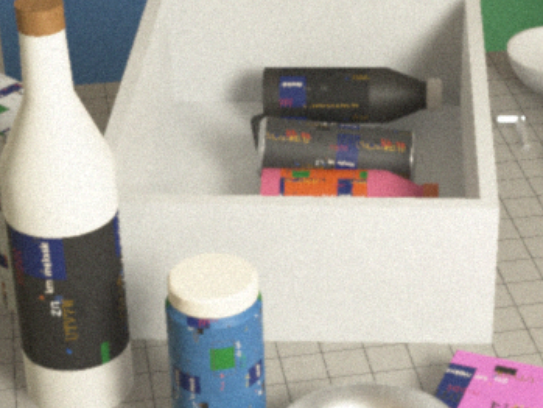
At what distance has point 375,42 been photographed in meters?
1.55

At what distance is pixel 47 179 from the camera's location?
1089 millimetres

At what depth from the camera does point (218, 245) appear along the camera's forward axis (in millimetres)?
1217

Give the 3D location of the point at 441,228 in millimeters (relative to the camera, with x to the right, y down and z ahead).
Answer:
(123, 17, 1197)

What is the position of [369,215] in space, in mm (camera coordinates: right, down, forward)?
(71, 8, 1196)

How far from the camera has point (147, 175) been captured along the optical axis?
1.43 metres

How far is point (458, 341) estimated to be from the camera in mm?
1247

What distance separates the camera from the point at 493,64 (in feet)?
5.44

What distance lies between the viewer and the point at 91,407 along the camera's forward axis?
3.881 feet

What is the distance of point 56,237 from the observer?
1109 millimetres

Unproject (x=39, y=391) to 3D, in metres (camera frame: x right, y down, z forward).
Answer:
(-0.164, 0.133, 1.185)

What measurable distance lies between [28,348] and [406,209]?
0.934 feet

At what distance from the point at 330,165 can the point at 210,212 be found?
215mm

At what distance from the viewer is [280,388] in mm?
1206
